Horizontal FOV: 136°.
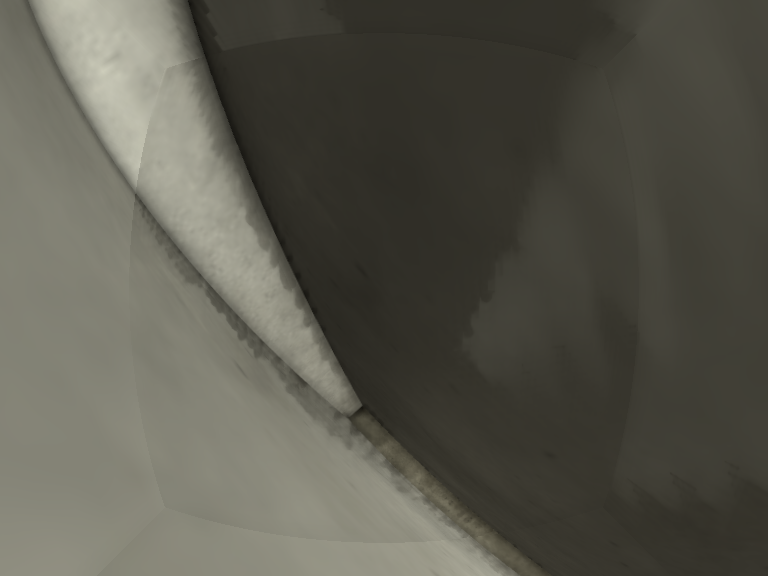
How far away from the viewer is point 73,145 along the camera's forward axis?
0.385ft

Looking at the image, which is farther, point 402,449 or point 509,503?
point 402,449

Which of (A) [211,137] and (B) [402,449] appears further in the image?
(B) [402,449]

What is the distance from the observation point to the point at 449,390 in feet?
1.00

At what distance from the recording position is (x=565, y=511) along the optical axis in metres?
0.28

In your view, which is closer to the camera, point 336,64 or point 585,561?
point 336,64

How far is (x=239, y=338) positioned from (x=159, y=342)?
257 millimetres

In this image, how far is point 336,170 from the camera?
190mm

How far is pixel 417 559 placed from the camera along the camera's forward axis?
18.0cm

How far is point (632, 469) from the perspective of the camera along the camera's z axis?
5.17 inches

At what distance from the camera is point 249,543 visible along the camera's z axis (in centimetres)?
6.0

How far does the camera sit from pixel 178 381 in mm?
104

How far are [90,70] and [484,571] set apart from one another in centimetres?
83.9

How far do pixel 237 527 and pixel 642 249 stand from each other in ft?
0.44

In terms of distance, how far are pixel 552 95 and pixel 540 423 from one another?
0.20 m

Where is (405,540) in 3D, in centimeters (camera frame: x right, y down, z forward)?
(1.8, 20.9, 21.2)

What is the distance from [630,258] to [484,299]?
85mm

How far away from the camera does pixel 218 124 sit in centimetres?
29.6

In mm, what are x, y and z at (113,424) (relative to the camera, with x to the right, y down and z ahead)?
(-60, 30, 50)

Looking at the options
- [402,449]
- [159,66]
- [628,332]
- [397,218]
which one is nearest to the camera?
[628,332]

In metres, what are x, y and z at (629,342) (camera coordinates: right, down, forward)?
(0.091, 0.020, 0.095)

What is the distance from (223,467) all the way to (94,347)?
5.5 cm

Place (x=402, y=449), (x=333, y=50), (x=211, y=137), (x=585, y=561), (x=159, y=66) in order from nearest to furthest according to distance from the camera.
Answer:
(x=333, y=50)
(x=159, y=66)
(x=211, y=137)
(x=585, y=561)
(x=402, y=449)
